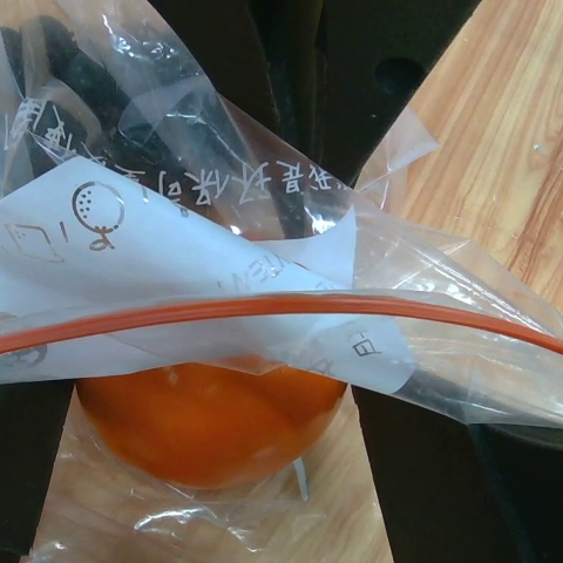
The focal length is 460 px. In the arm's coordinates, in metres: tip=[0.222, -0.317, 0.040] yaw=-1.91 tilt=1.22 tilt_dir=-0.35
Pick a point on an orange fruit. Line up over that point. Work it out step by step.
Orange fruit: at (210, 428)
Spot straight below the gripper: (214, 342)
Offset right in the image ≈ -0.001 m
Offset up in the image ≈ -0.028 m
Image right, in the arm's axes = (cos(yaw), sin(yaw)) = (cos(-1.91), sin(-1.91)) = (-0.333, -0.943)
Image up, in the arm's axes = (-sin(yaw), cos(yaw)) = (0.943, -0.333)
Move = offset right × image right + offset up × image up = -0.001 × (-0.333, -0.943) + (-0.028) × (0.943, -0.333) = (-0.026, 0.010) m
Goal = tip + move = (0.222, -0.317) + (-0.026, 0.010) = (0.196, -0.307) m
Distance to move = √((-0.026)² + 0.010²) = 0.028 m
Lined up to begin with (within 0.02 m)? 0.028 ≥ 0.02, so no
